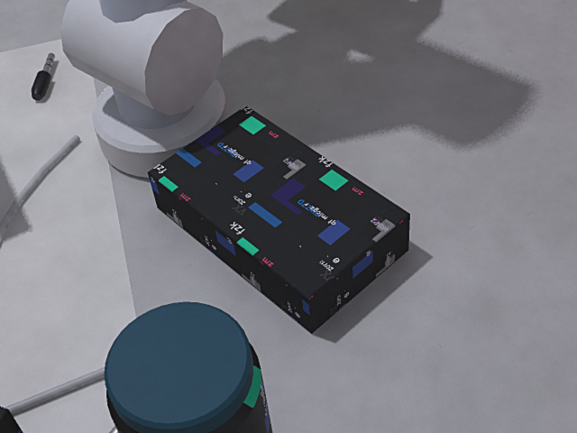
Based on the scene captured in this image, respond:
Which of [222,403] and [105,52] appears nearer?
[222,403]

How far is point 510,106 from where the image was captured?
2.348 feet

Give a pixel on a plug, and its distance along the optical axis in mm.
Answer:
[42,79], 765 mm

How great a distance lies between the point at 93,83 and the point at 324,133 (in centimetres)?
21.8

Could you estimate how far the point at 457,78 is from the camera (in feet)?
2.442

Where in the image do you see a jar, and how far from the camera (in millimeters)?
(185, 374), 420 millimeters

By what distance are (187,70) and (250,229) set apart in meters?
0.133

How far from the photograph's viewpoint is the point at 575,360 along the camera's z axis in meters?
0.555

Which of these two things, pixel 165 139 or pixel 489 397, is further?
pixel 165 139

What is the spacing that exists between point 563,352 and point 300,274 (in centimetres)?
17.5

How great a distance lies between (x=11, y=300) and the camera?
621 mm

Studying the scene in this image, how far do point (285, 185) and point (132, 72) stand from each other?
0.133 metres

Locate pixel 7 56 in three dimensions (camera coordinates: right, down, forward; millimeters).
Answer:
(-260, -148, 812)

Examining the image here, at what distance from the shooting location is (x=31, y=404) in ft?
1.835

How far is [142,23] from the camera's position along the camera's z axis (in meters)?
0.607

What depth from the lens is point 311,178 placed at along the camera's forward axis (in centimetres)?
62.2

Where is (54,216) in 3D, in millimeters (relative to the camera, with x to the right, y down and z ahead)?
(-180, 0, 673)

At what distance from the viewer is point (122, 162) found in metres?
0.685
